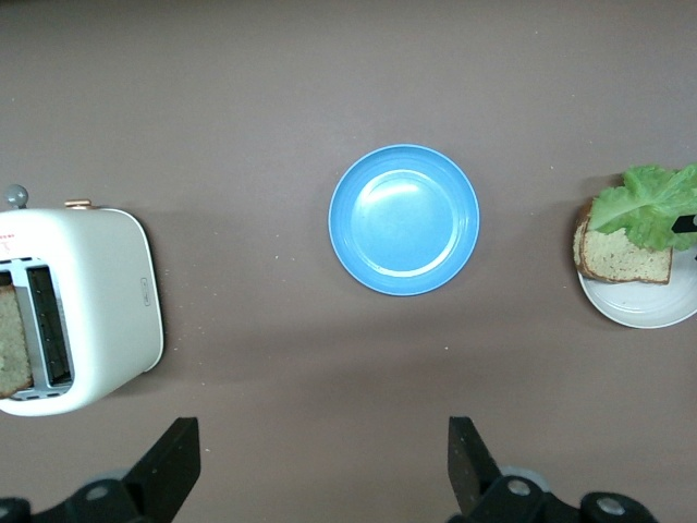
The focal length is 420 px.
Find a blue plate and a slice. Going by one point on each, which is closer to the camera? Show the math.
Blue plate: pixel (405, 207), depth ≈ 57.3 cm
Slice: pixel (15, 369), depth ≈ 42.6 cm
Depths: 42.6 < 57.3
Closer: slice
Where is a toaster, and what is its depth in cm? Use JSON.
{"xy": [76, 262], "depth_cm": 43.6}
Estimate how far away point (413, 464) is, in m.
0.61
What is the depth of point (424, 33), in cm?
55.7
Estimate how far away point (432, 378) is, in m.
0.60
